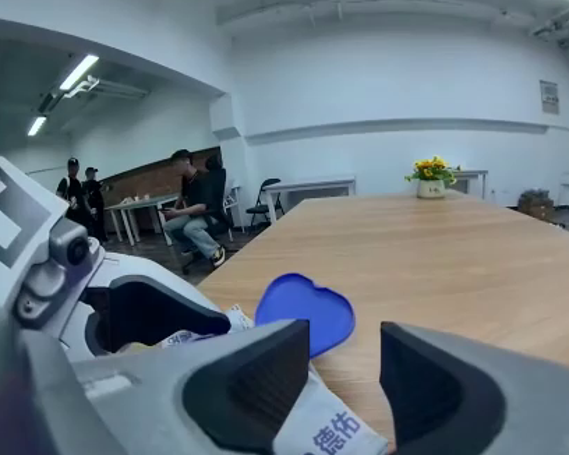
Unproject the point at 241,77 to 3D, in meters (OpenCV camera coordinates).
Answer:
(-0.744, -2.177, 2.789)

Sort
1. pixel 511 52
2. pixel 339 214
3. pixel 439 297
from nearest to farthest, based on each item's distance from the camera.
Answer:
pixel 439 297
pixel 339 214
pixel 511 52

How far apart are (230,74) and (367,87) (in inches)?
78.81

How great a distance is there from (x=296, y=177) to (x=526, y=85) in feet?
12.634

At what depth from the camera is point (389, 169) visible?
2.571 metres

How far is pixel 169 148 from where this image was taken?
3565 millimetres

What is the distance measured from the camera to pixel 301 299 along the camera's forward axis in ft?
0.643

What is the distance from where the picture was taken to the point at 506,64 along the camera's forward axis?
1364 mm

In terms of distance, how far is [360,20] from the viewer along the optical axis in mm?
1977

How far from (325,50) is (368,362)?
3304 millimetres

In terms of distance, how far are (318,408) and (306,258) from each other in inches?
11.52

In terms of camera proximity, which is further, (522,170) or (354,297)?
(522,170)

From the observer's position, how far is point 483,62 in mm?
1522

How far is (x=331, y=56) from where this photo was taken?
2.288m

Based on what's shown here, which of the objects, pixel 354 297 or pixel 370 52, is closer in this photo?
pixel 354 297

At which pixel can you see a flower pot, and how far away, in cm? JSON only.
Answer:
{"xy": [431, 175], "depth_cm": 66.0}

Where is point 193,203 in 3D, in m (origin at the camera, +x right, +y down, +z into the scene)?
(-0.944, -0.239, 2.187)

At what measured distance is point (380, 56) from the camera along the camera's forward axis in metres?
2.067
